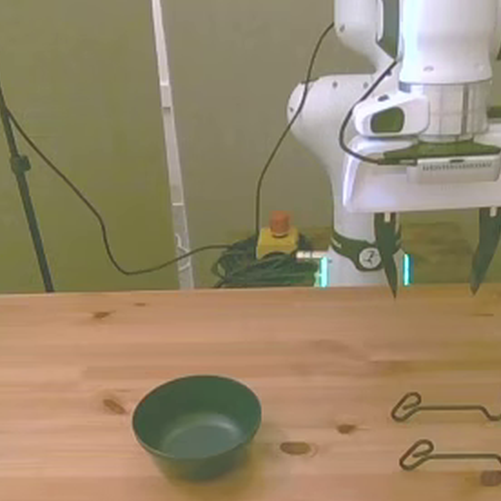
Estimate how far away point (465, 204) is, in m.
0.711
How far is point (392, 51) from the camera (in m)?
0.693
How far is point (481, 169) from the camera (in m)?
0.695
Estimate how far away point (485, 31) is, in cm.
62.3
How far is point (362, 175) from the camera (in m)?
0.700
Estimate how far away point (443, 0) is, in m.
0.607
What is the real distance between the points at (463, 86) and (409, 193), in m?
0.112
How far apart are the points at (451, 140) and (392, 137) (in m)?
0.055
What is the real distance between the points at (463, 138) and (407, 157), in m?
0.054
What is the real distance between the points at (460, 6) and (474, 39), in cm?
3.1
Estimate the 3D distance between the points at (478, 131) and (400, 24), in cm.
12.0
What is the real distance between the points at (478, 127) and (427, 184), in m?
0.071
